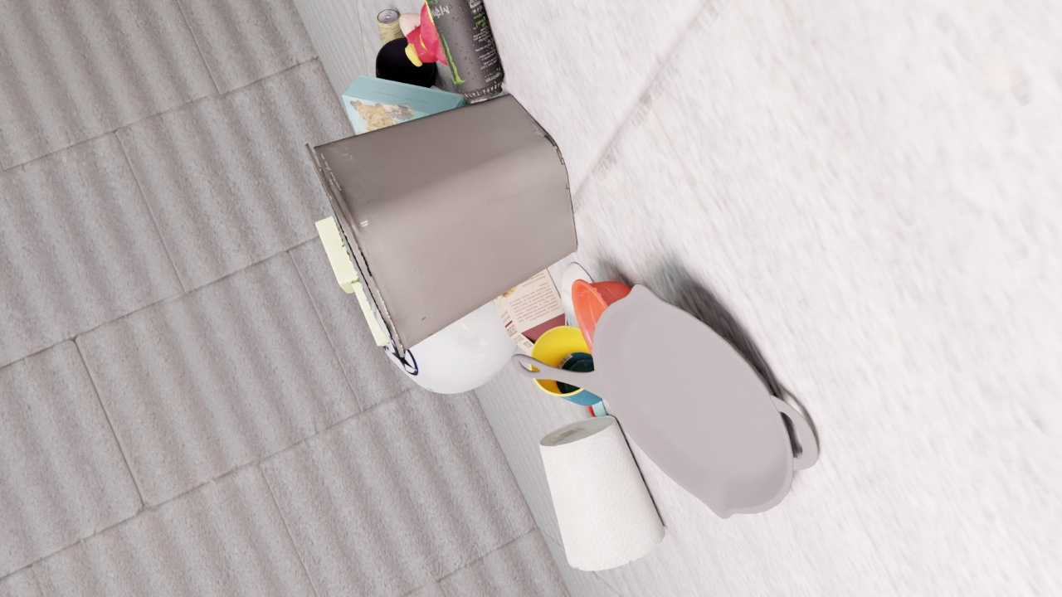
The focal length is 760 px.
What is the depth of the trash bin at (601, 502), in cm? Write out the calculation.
Edges: (576, 422), (624, 565)
Actual size parallel to the image plane ≈ 19.7 cm
Size in the image = √((624 - 576)² + (565 - 422)²) = 151 px
Distance = focal length × actual size / size in the image = 760 × 19.7 / 151 = 99.2 cm
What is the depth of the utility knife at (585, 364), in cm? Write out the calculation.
Edges: (570, 322), (594, 416)
Actual size parallel to the image plane ≈ 12.7 cm
Size in the image = √((594 - 570)² + (416 - 322)²) = 97 px
Distance = focal length × actual size / size in the image = 760 × 12.7 / 97 = 99.5 cm
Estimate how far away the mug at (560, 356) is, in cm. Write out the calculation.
Edges: (561, 325), (579, 405)
Actual size parallel to the image plane ≈ 9.4 cm
Size in the image = √((579 - 561)² + (405 - 325)²) = 82 px
Distance = focal length × actual size / size in the image = 760 × 9.4 / 82 = 87.1 cm
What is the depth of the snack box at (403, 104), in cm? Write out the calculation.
Edges: (351, 126), (462, 97)
Actual size parallel to the image plane ≈ 15.8 cm
Size in the image = √((462 - 351)² + (126 - 97)²) = 115 px
Distance = focal length × actual size / size in the image = 760 × 15.8 / 115 = 104.4 cm
